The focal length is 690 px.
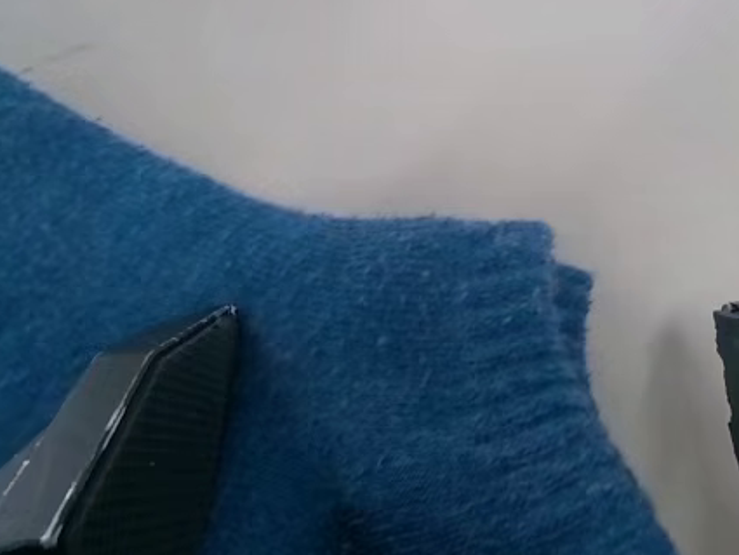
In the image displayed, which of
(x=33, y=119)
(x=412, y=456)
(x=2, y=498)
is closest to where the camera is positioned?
(x=2, y=498)

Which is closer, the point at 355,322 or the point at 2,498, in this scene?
the point at 2,498

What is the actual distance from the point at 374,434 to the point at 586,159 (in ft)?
0.260

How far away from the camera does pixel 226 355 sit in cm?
9.4

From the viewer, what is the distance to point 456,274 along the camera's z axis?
0.096m

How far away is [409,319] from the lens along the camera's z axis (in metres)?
0.095

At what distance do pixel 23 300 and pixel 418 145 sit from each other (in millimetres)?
76

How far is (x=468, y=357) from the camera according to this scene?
0.294 ft

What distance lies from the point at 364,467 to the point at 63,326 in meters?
0.050

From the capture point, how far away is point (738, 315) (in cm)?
9.1

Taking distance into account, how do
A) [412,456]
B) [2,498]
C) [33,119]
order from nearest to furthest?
[2,498], [412,456], [33,119]

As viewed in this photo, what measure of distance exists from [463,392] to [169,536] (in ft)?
0.125

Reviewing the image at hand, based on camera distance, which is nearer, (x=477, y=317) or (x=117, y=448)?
(x=117, y=448)

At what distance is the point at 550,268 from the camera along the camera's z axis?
0.312ft

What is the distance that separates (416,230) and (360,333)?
1.8 cm

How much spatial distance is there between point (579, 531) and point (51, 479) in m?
0.056

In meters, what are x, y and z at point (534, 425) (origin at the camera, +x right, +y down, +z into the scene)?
(0.021, 0.018, 0.084)

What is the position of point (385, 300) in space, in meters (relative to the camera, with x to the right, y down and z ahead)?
(0.002, 0.003, 0.097)

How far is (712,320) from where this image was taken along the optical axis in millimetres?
114

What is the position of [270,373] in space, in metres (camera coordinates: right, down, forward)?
(-0.014, 0.013, 0.097)

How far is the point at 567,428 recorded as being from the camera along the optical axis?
0.275 feet

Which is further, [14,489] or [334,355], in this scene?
[334,355]

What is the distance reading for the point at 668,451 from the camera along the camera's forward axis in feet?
0.327
